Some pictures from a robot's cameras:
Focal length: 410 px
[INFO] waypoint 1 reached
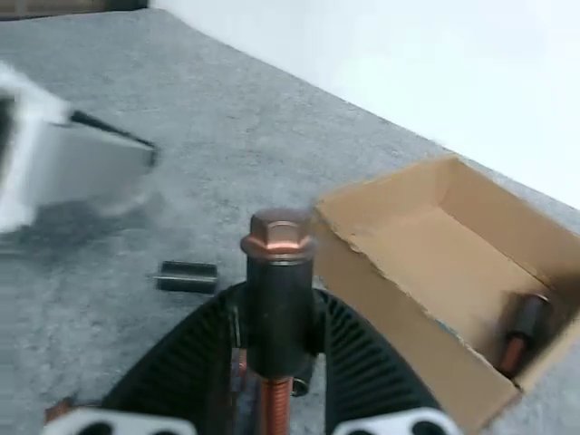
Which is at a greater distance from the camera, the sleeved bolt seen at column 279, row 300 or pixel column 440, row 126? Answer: Pixel column 440, row 126.
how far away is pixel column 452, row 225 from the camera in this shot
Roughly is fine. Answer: Roughly 36 cm.
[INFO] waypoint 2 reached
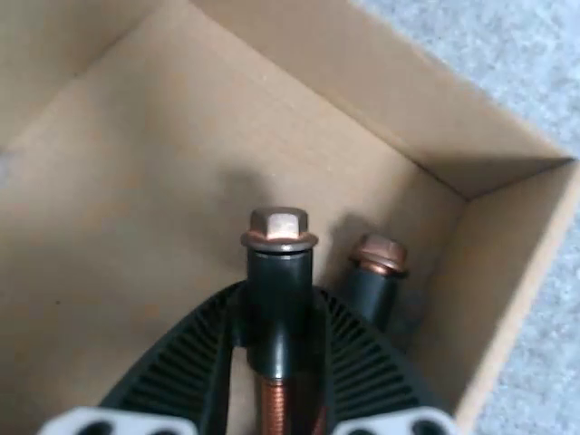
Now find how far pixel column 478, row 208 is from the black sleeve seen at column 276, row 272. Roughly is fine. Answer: Roughly 9 cm.
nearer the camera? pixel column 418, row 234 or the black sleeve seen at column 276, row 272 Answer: The black sleeve seen at column 276, row 272.
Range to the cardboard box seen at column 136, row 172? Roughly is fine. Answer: Roughly 15 cm.
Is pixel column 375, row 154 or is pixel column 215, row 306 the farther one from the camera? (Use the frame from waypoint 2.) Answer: Pixel column 375, row 154.
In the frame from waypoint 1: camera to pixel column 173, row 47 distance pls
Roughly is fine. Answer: Roughly 57 cm.
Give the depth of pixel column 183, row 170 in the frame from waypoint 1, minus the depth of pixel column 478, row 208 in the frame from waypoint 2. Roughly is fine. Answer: 19 cm.
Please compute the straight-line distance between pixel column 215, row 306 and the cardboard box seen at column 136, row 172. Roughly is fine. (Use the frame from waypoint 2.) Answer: Roughly 7 cm.
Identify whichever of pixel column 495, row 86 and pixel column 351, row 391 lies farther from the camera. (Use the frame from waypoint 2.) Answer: Pixel column 495, row 86.
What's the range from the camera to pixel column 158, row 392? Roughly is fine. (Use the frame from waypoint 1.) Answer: Roughly 8 cm.
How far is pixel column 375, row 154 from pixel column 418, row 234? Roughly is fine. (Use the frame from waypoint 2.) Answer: Roughly 4 cm.
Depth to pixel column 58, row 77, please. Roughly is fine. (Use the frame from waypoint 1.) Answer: Roughly 44 cm.
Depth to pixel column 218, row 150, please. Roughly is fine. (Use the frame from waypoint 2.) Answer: Roughly 16 cm.
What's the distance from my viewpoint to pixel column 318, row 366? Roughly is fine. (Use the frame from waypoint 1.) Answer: Roughly 23 cm.
